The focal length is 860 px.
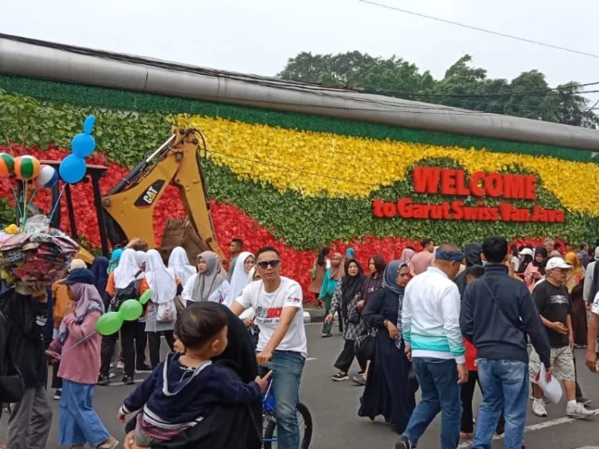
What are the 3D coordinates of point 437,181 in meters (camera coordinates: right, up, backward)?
(3.37, 1.05, -20.98)

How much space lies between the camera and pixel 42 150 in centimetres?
1530

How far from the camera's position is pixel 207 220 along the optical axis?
1593 centimetres

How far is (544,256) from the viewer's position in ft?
44.6

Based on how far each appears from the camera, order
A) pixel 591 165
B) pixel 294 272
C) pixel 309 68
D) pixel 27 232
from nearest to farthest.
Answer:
pixel 27 232, pixel 294 272, pixel 591 165, pixel 309 68

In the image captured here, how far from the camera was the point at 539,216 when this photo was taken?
907 inches

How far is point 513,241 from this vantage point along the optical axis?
22.3m

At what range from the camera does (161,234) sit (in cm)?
1649

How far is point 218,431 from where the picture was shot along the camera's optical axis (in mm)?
3696

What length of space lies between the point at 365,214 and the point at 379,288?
36.1ft

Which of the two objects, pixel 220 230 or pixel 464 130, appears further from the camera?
pixel 464 130

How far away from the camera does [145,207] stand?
14.8 metres

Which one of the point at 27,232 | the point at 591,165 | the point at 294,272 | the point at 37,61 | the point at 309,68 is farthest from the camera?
the point at 309,68

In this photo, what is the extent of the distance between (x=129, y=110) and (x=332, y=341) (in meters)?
5.86

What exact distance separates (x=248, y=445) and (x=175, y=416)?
38cm

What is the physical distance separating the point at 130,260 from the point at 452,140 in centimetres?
1225

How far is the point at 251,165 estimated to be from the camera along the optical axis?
17.9 meters

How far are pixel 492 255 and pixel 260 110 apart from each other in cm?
1202

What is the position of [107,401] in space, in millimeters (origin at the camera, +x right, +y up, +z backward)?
(-2084, -1931, -9638)

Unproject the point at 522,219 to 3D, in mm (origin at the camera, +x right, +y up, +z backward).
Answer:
(5968, 145, -22705)

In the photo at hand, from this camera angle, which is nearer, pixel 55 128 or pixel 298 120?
pixel 55 128

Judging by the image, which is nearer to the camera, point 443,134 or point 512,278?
point 512,278

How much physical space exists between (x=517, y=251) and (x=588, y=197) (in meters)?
5.19
